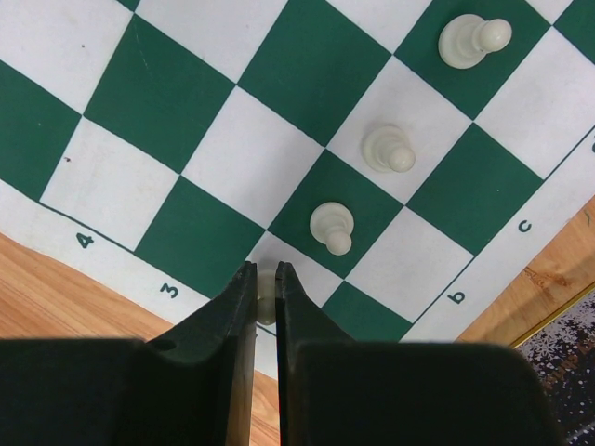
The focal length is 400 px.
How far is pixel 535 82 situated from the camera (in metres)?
0.14

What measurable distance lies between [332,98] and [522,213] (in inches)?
3.34

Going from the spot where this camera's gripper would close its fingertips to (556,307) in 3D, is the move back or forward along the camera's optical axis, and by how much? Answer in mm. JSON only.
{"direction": "forward", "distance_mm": 22}

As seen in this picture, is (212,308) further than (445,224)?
No

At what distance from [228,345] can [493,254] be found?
12.4 centimetres

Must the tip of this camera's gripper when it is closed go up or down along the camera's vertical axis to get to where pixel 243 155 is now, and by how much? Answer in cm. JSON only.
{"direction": "up", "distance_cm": 4.2}

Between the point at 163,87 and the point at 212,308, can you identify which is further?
the point at 163,87

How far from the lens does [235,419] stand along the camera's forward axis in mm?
65

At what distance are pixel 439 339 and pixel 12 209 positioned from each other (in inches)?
6.90

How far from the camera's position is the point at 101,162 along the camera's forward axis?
0.14 meters

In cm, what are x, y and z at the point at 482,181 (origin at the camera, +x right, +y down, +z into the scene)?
(6.8, -1.5, 14.8)

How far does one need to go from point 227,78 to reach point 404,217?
8.1 cm

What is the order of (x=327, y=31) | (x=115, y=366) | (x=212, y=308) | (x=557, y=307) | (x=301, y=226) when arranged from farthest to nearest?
1. (x=557, y=307)
2. (x=301, y=226)
3. (x=327, y=31)
4. (x=212, y=308)
5. (x=115, y=366)

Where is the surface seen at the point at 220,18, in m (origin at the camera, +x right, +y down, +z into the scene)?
(-0.024, -0.064, 0.123)

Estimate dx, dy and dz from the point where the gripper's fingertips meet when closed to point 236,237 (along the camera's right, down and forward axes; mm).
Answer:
(-12, -13, 1)

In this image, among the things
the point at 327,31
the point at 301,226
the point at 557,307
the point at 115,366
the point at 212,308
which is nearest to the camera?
the point at 115,366

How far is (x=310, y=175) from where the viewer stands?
0.470 ft

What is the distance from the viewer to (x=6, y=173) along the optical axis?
0.446 ft

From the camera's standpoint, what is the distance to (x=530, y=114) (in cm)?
14.0

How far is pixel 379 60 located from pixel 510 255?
9.2 cm

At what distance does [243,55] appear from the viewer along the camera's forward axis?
0.13m

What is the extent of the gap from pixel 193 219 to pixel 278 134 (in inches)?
1.74

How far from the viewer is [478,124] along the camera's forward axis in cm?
14.0

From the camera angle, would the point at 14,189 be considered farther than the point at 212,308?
Yes

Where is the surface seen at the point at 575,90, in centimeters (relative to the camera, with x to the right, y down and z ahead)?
(9.5, -4.5, 13.8)

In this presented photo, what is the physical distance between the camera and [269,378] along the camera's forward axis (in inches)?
1.70

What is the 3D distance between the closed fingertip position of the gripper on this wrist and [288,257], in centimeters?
1.0
